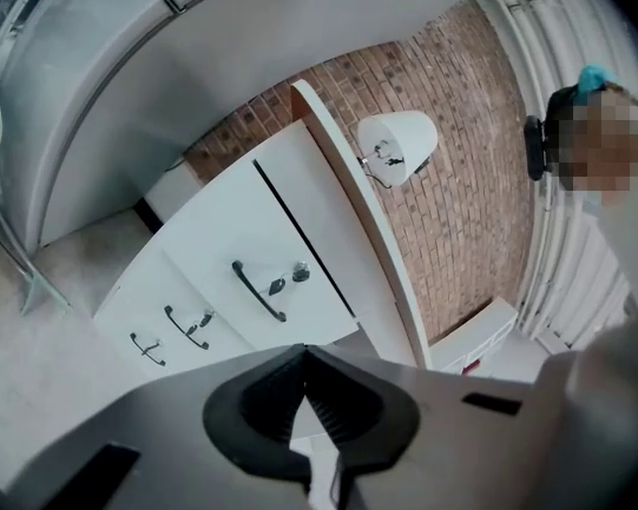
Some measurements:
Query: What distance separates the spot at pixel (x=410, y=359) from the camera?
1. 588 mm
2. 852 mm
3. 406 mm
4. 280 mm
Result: 3. 406 mm
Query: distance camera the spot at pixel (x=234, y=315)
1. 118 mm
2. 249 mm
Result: 2. 249 mm
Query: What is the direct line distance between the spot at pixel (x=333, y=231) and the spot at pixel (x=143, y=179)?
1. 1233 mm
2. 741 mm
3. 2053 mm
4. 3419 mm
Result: 2. 741 mm
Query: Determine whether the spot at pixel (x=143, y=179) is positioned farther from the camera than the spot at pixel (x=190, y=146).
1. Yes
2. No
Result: 2. No
